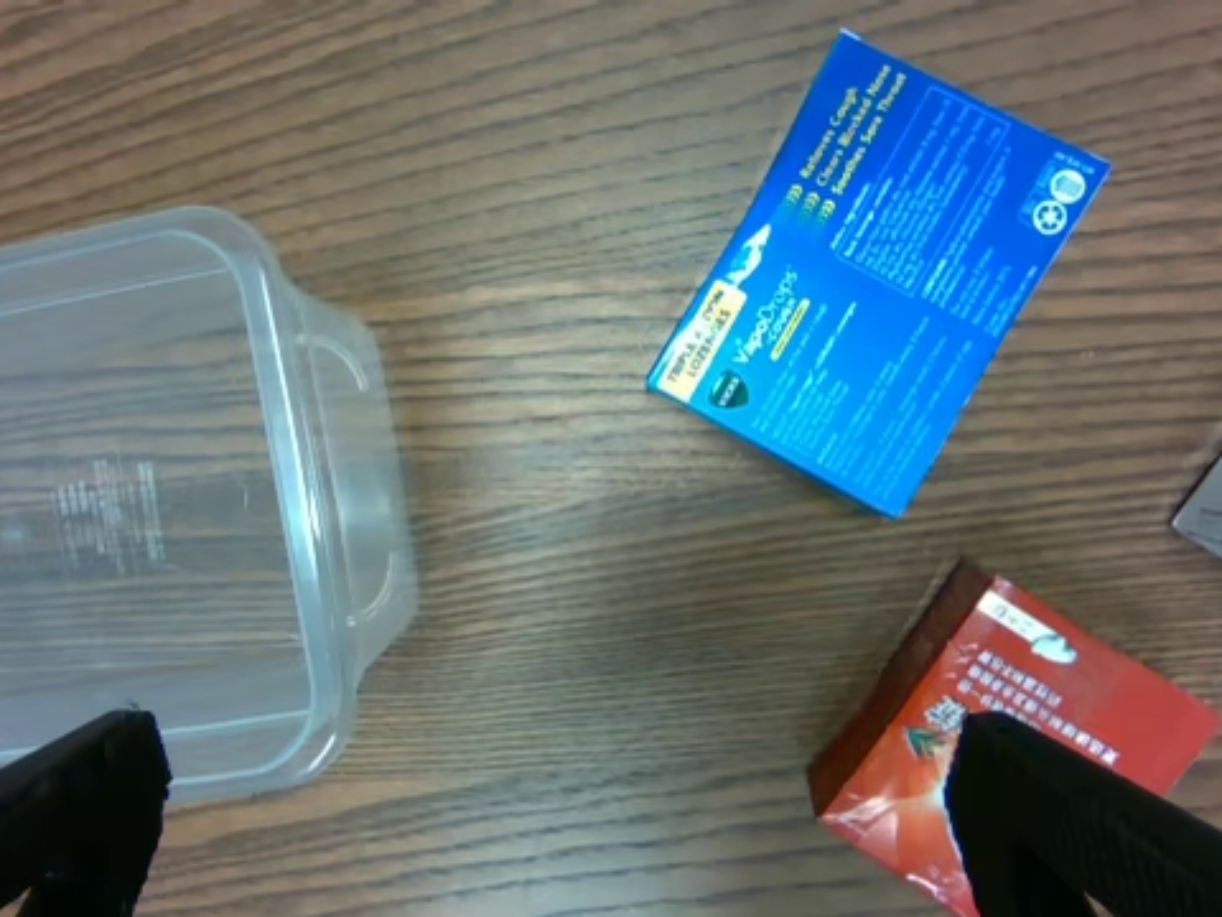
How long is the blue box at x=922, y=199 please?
Around 11.1 cm
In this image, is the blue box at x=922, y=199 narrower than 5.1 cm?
Nope
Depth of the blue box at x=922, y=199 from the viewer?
Around 22.7 cm
